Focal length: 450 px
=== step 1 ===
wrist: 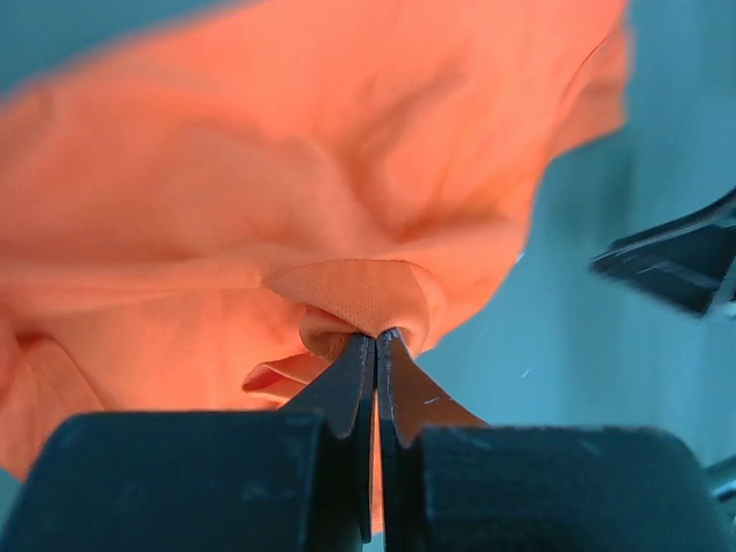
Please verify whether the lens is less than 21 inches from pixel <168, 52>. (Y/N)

Y

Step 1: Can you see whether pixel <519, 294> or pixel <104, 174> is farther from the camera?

Pixel <519, 294>

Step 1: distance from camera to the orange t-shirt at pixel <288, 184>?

10.9 inches

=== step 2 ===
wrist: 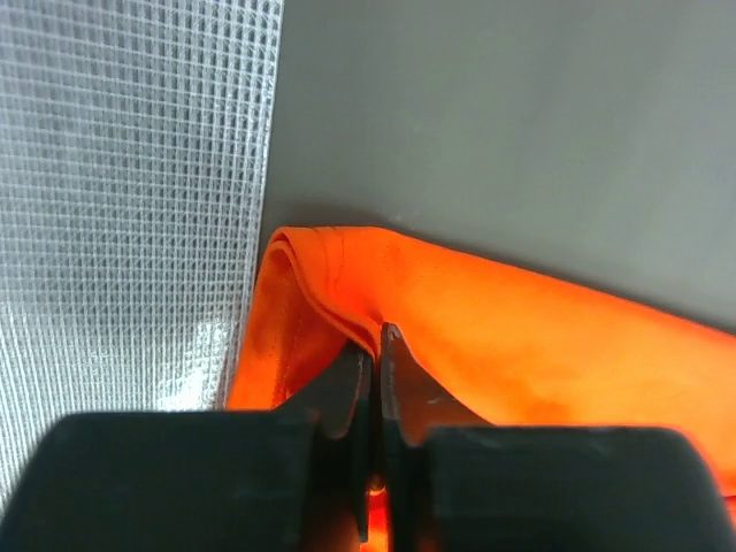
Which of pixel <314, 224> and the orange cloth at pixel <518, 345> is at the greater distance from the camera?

The orange cloth at pixel <518, 345>

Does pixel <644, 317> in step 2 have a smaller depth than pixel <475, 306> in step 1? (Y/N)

Y

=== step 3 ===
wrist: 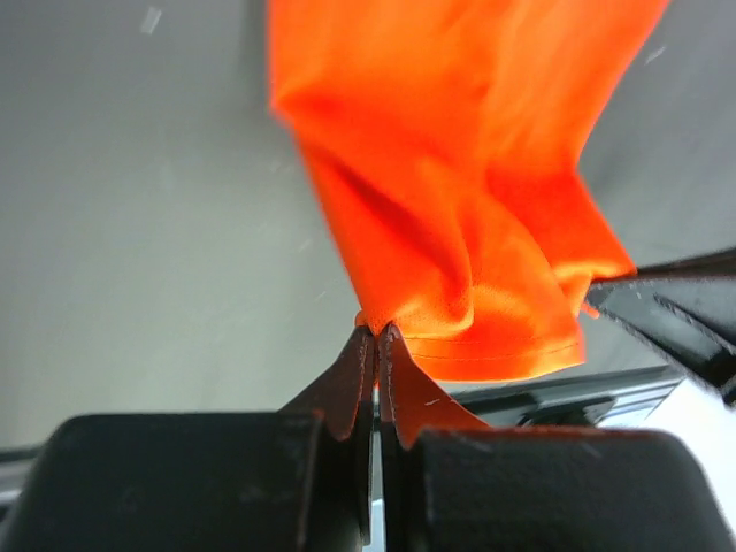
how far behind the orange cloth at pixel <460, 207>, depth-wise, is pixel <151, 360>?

1.5 inches

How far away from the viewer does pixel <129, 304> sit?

8.6 inches

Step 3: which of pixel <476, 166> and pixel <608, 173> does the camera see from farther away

Pixel <608, 173>

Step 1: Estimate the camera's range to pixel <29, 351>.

9.9 inches

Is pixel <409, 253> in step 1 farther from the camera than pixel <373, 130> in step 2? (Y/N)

Y

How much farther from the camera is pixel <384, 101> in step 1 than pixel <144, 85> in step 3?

5.3 inches

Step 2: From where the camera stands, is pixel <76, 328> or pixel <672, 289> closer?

Pixel <76, 328>

